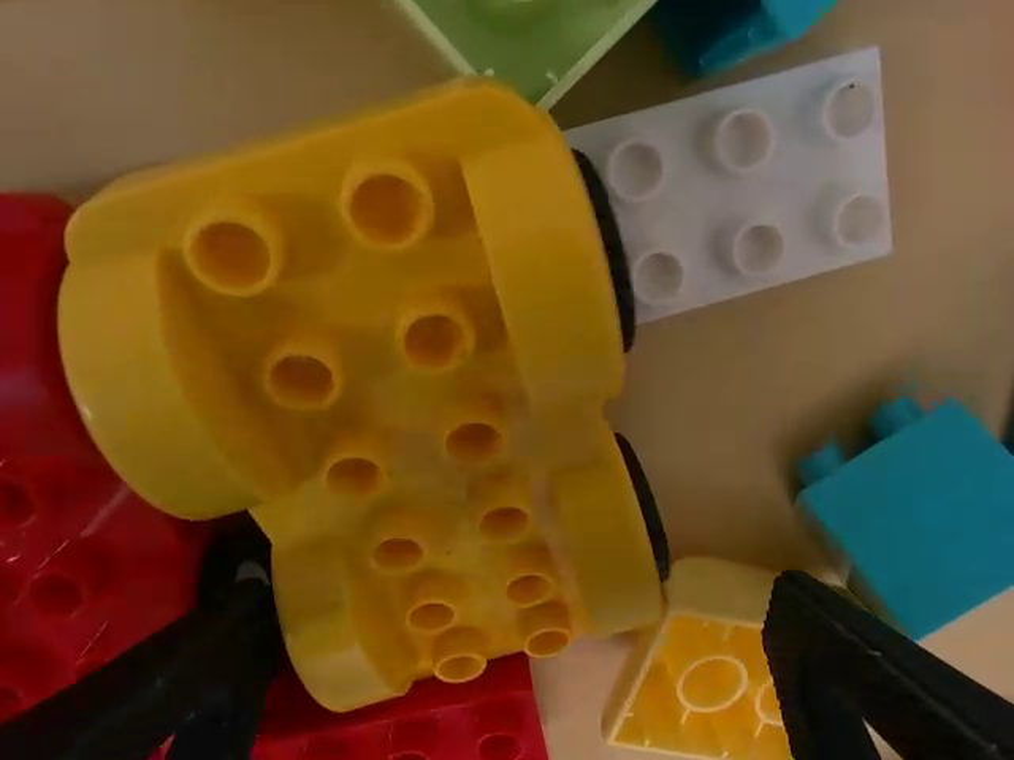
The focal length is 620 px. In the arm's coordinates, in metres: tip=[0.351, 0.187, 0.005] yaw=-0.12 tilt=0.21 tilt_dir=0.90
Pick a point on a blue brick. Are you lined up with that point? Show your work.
Blue brick: pixel (919, 515)
Spot straight below the gripper: (520, 595)
Error right in the image: about 0.071 m
Error up in the image: about 0.008 m
Image right, in the arm's axes = (cos(yaw), sin(yaw)) = (cos(-0.12), sin(-0.12)) = (0.993, -0.120)
Image up, in the arm's axes = (-sin(yaw), cos(yaw)) = (0.120, 0.993)
Move = error right * image right + error up * image up = 0.071 * (0.993, -0.120) + 0.008 * (0.120, 0.993) = (0.071, -0.001) m
Target = tip + move = (0.351, 0.187) + (0.071, -0.001) = (0.422, 0.186) m
Distance to move = sqrt(0.071^2 + (-0.001)^2) = 0.071 m
Lined up (within 0.02 m)? 0.071 >= 0.02, so no
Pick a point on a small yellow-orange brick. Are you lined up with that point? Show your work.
Small yellow-orange brick: pixel (697, 683)
Spot straight below the gripper: (520, 595)
Error right in the image: about 0.033 m
Error up in the image: about -0.025 m
Image right, in the arm's axes = (cos(yaw), sin(yaw)) = (cos(-0.12), sin(-0.12)) = (0.993, -0.120)
Image up, in the arm's axes = (-sin(yaw), cos(yaw)) = (0.120, 0.993)
Move = error right * image right + error up * image up = 0.033 * (0.993, -0.120) + (-0.025) * (0.120, 0.993) = (0.030, -0.029) m
Target = tip + move = (0.351, 0.187) + (0.030, -0.029) = (0.381, 0.158) m
Distance to move = sqrt(0.030^2 + (-0.029)^2) = 0.042 m
Lined up (within 0.02 m)? 0.042 >= 0.02, so no
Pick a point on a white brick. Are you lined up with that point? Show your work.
White brick: pixel (753, 181)
Spot straight below the gripper: (520, 595)
Error right in the image: about 0.039 m
Error up in the image: about 0.063 m
Image right, in the arm's axes = (cos(yaw), sin(yaw)) = (cos(-0.12), sin(-0.12)) = (0.993, -0.120)
Image up, in the arm's axes = (-sin(yaw), cos(yaw)) = (0.120, 0.993)
Move = error right * image right + error up * image up = 0.039 * (0.993, -0.120) + 0.063 * (0.120, 0.993) = (0.046, 0.058) m
Target = tip + move = (0.351, 0.187) + (0.046, 0.058) = (0.397, 0.245) m
Distance to move = sqrt(0.046^2 + 0.058^2) = 0.074 m
Lined up (within 0.02 m)? 0.074 >= 0.02, so no
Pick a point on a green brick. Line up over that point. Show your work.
Green brick: pixel (523, 30)
Spot straight below the gripper: (520, 595)
Error right in the image: about 0.001 m
Error up in the image: about 0.081 m
Image right, in the arm's axes = (cos(yaw), sin(yaw)) = (cos(-0.12), sin(-0.12)) = (0.993, -0.120)
Image up, in the arm's axes = (-sin(yaw), cos(yaw)) = (0.120, 0.993)
Move = error right * image right + error up * image up = 0.001 * (0.993, -0.120) + 0.081 * (0.120, 0.993) = (0.011, 0.080) m
Target = tip + move = (0.351, 0.187) + (0.011, 0.080) = (0.362, 0.267) m
Distance to move = sqrt(0.011^2 + 0.080^2) = 0.081 m
Already lined up (within 0.02 m)? 0.081 >= 0.02, so no
